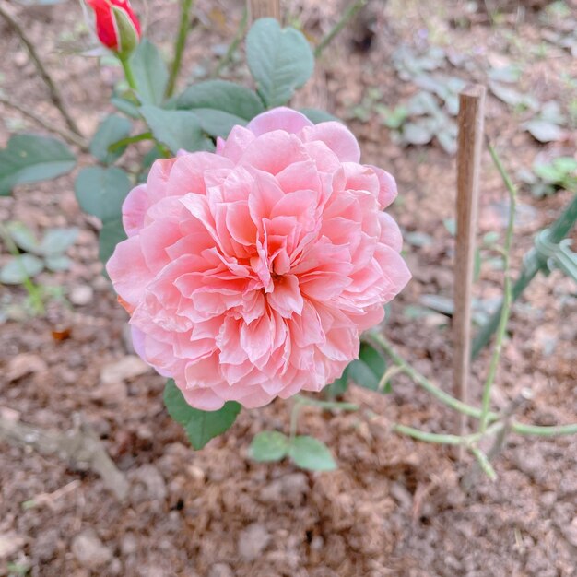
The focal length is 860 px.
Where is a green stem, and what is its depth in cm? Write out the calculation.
Location: (507, 292)
Edges: (482, 430), (493, 148)
Span in the image = √((493 - 482)² + (430 - 148)²) = 282 px
True span ≈ 14.8 cm
Distance = focal length × true span / span in the image = 860 × 14.8 / 282 = 45.1 cm
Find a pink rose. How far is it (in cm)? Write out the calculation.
Location: (259, 260)
Edges: (157, 368), (359, 149)
Span in the image = √((359 - 157)² + (368 - 149)²) = 298 px
True span ≈ 10.9 cm
Distance = focal length × true span / span in the image = 860 × 10.9 / 298 = 31.5 cm
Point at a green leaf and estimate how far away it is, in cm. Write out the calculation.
Location: (220, 105)
Edges: (176, 100), (264, 109)
Span in the image = √((264 - 176)² + (109 - 100)²) = 88 px
True span ≈ 3.9 cm
Distance = focal length × true span / span in the image = 860 × 3.9 / 88 = 38.1 cm
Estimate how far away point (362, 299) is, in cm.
31.5
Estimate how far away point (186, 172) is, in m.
0.313
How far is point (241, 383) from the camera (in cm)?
32.0
